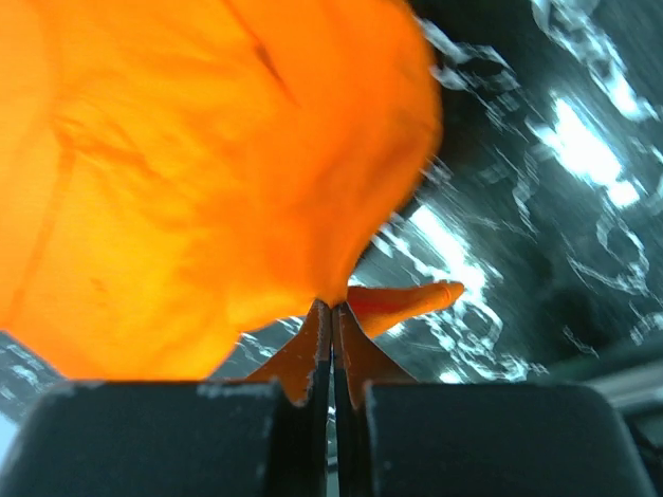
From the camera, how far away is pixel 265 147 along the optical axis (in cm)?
25.3

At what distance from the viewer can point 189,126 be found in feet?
0.871

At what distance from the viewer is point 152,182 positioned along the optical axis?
0.304 metres

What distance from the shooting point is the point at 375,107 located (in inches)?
8.44

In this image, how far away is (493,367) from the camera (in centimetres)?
29.4

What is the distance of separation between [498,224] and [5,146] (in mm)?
383

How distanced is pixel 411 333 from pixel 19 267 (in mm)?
415

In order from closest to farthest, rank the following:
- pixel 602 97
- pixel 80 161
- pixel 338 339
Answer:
pixel 338 339, pixel 602 97, pixel 80 161

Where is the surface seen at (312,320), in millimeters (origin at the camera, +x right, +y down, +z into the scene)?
(-6, 21, 121)

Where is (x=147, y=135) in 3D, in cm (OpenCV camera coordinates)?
(-12.5, -7.6, 28.1)

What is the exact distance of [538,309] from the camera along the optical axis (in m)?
0.255

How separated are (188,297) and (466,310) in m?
0.238

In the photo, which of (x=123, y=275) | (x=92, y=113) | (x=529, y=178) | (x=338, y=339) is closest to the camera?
(x=338, y=339)

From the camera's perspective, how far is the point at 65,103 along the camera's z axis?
29.1 centimetres

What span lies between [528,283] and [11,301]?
556mm

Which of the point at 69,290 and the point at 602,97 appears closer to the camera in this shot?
the point at 602,97

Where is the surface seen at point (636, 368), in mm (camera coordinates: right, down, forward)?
(192, 76, 254)

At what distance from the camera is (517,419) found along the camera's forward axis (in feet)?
0.105

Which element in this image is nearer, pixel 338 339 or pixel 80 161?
pixel 338 339

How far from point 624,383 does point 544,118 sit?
0.186m

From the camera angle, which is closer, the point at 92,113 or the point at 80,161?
the point at 92,113

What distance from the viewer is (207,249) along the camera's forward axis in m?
0.329

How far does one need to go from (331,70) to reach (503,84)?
8.5 centimetres
